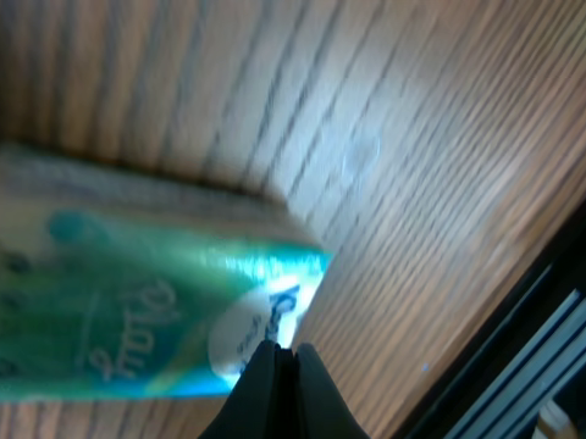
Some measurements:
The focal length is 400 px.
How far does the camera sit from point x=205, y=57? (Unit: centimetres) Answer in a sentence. It's 8.9 centimeters away.
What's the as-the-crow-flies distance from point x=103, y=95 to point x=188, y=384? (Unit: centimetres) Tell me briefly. Somewhere around 7.1 centimeters.
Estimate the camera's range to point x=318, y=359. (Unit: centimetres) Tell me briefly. Around 8.3 centimeters.
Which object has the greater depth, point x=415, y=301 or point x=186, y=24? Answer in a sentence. It's point x=415, y=301.
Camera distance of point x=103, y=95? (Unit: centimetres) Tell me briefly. 8.5 centimeters or so.
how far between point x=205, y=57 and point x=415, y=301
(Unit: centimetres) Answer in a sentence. They're about 12.1 centimeters apart.
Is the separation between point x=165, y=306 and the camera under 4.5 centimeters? no
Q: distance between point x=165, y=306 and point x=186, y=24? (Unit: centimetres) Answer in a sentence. I'd say 6.1 centimeters.
